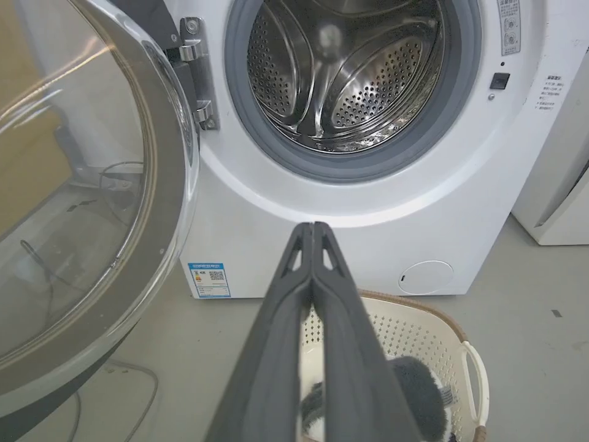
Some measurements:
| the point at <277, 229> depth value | 53.5 cm |
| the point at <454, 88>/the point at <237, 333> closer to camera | the point at <454, 88> |
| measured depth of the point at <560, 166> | 68.9 cm |
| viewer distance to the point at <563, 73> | 35.2 cm |
